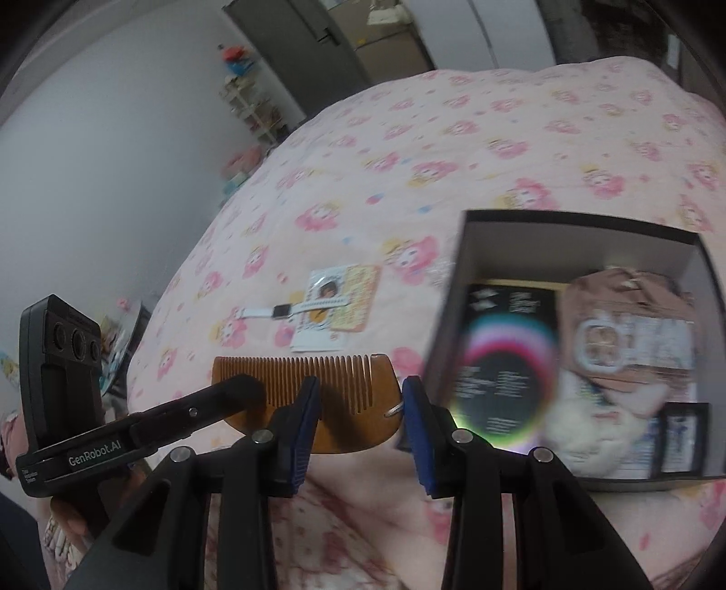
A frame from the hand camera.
- the spot at [142, 396] depth from viewpoint: 49 cm
- the spot at [142, 396] / the spot at [293, 263] distance: 49 cm
- the spot at [312, 528] depth (from camera): 20 cm
